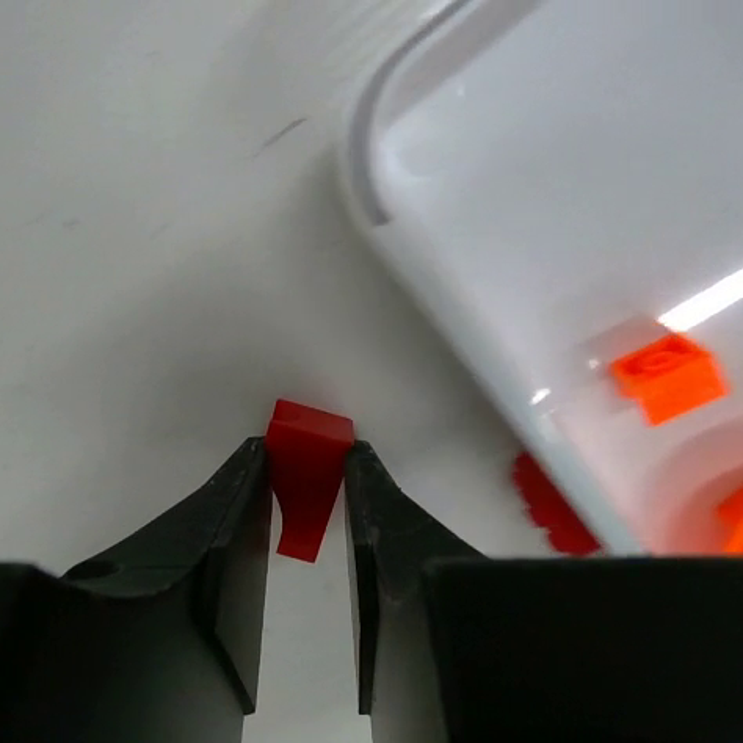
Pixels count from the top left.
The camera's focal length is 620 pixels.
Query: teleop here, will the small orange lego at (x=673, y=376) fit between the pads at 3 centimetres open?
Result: Yes.
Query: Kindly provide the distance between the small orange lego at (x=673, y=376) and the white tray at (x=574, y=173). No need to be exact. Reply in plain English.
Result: Around 5 centimetres, point to point.
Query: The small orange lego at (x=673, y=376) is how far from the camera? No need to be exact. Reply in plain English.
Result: Roughly 12 centimetres from the viewpoint.
